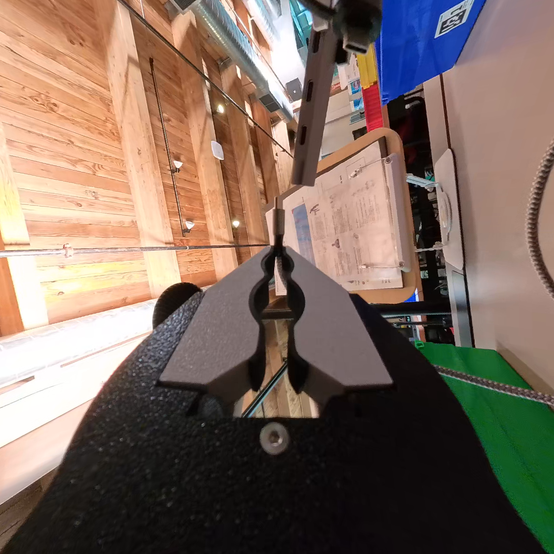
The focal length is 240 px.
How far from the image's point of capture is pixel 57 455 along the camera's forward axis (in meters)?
1.547

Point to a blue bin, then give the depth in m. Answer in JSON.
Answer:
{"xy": [424, 34], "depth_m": 0.268}

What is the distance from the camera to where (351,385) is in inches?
2.54

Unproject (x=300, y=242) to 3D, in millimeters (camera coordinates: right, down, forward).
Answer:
(64, -94, 665)

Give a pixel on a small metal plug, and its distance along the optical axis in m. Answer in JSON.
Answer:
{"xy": [278, 223], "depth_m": 0.134}

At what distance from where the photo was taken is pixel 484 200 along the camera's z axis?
32.3 centimetres

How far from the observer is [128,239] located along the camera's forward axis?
2693mm

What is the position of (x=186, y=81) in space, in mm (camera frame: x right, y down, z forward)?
(-1415, -3043, 3691)

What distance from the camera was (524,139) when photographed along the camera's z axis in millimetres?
218

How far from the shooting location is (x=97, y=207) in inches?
95.55

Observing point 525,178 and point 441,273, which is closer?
point 525,178

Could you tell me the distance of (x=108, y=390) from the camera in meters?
0.063

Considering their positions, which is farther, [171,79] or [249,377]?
[171,79]

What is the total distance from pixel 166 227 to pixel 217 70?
4.050 metres

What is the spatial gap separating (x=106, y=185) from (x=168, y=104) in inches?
70.70

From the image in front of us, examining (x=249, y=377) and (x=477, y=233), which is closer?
(x=249, y=377)

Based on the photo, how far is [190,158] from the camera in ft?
12.223

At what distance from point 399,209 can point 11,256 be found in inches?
88.55

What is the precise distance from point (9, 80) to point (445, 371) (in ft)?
11.000

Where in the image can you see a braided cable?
(501,387)
